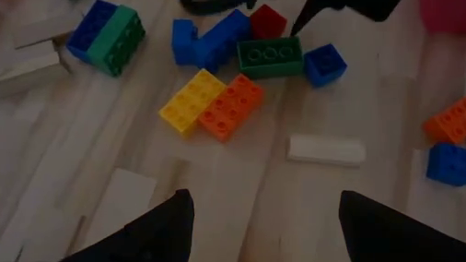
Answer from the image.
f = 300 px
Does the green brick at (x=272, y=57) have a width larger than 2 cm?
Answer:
yep
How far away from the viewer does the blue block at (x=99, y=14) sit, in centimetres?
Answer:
30.4
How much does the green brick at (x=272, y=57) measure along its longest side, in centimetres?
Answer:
6.3
